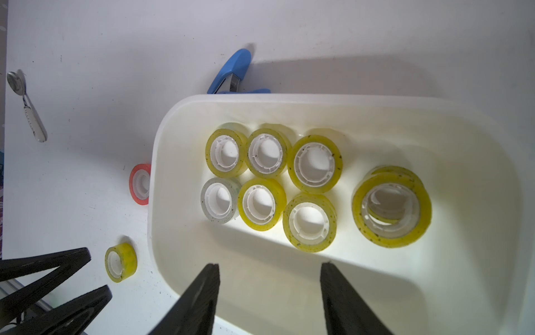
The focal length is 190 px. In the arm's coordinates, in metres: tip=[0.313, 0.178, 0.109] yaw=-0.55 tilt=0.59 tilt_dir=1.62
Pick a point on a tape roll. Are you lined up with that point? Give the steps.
Tape roll: pixel (309, 218)
Going straight down, the gripper lands at: (302, 223)
Offset right in the image ≈ 0.005 m
Offset up in the image ≈ 0.004 m
Image right, in the arm's axes = (cos(yaw), sin(yaw)) = (cos(-0.55), sin(-0.55)) = (0.853, -0.523)
Image up, in the arm's axes = (-sin(yaw), cos(yaw)) = (0.523, 0.853)
Move = offset right × image right + offset up × image up = 0.005 × (0.853, -0.523) + 0.004 × (0.523, 0.853) = (0.006, 0.001) m
Goal = tip + move = (0.313, 0.178) + (0.006, 0.001) = (0.319, 0.179) m
Length of the move = √(0.006² + 0.001²) = 0.006 m
Lined up (within 0.02 m)? 0.006 < 0.02, so yes
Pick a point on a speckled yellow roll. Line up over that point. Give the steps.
Speckled yellow roll: pixel (262, 194)
Going straight down, the gripper lands at: (302, 223)
Offset right in the image ≈ -0.044 m
Offset up in the image ≈ 0.024 m
Image right, in the arm's axes = (cos(yaw), sin(yaw)) = (cos(-0.55), sin(-0.55)) = (0.853, -0.523)
Image up, in the arm's axes = (-sin(yaw), cos(yaw)) = (0.523, 0.853)
Move = offset right × image right + offset up × image up = -0.044 × (0.853, -0.523) + 0.024 × (0.523, 0.853) = (-0.025, 0.043) m
Goal = tip + move = (0.313, 0.178) + (-0.025, 0.043) = (0.288, 0.221) m
Length of the move = √((-0.025)² + 0.043²) = 0.050 m
Lined up to begin with (within 0.02 m)? 0.050 ≥ 0.02, so no
